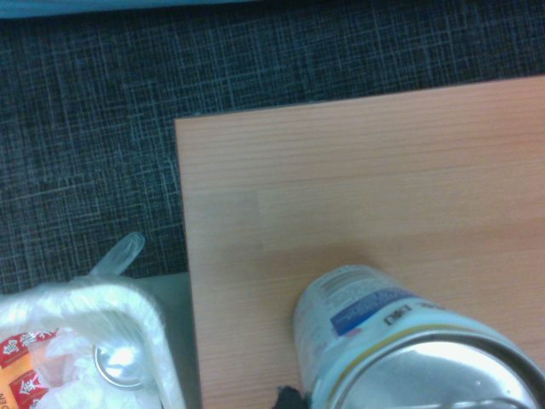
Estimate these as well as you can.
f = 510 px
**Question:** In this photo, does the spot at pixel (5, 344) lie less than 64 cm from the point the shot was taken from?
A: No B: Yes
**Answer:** B

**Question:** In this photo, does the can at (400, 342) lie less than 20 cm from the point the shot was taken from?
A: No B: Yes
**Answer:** B

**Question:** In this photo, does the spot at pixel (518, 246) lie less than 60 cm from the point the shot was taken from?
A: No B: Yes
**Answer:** B

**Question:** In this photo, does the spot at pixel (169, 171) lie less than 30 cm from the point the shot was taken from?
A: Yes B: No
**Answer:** B

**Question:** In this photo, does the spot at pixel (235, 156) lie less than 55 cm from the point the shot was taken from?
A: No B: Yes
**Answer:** B

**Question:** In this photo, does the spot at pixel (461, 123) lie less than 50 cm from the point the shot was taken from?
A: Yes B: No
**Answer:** A

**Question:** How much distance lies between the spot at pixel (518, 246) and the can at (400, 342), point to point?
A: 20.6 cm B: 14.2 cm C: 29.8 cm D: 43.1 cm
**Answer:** B

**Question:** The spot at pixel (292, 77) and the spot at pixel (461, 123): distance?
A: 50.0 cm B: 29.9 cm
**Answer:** A

